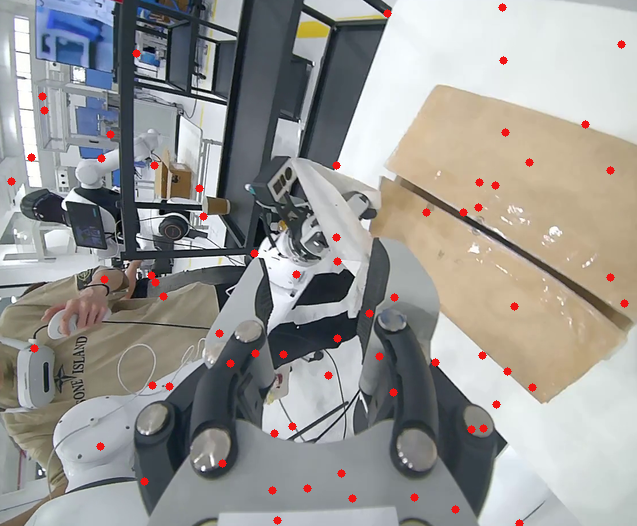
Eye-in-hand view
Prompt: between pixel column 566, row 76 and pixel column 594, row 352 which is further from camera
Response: pixel column 566, row 76

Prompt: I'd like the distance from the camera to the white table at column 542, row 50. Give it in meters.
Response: 0.349 m

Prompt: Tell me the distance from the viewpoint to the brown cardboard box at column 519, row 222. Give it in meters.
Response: 0.255 m

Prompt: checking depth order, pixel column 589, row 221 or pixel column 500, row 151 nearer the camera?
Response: pixel column 589, row 221

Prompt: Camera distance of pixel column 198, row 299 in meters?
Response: 0.917 m

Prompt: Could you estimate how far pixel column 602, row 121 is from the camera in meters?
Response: 0.308 m

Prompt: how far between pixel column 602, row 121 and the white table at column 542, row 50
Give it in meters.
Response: 0.143 m

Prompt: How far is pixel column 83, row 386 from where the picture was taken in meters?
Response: 0.712 m

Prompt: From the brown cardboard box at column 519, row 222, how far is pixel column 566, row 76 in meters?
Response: 0.278 m

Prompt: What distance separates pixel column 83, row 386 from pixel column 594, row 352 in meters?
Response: 1.010 m

